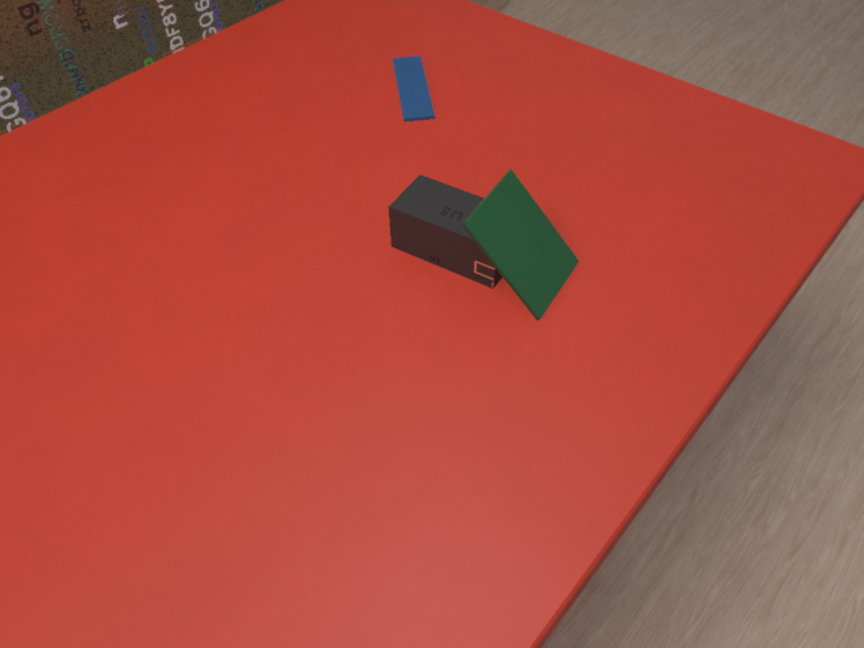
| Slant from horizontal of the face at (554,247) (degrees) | 45° |
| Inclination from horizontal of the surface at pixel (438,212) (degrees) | 0° |
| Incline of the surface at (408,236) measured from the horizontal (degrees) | 90° |
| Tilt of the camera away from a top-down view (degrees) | 41° |
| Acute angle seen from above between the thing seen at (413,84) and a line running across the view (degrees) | 82° |
